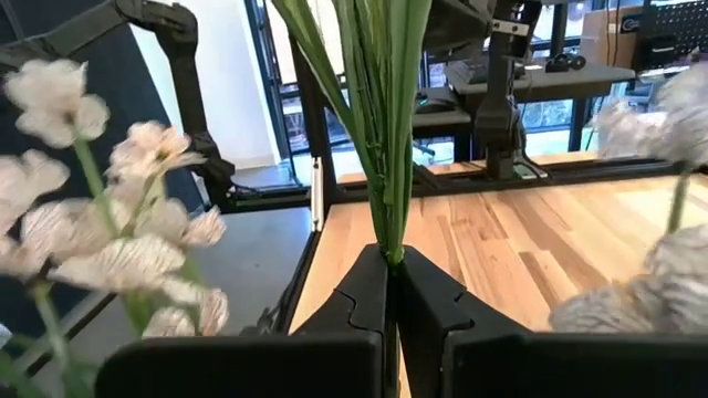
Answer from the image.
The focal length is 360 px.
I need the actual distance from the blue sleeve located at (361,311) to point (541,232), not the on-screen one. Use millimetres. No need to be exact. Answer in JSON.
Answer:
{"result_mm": null}
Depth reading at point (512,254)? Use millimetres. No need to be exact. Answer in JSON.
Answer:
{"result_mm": 538}
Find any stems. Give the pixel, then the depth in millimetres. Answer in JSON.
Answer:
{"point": [381, 122], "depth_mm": 93}
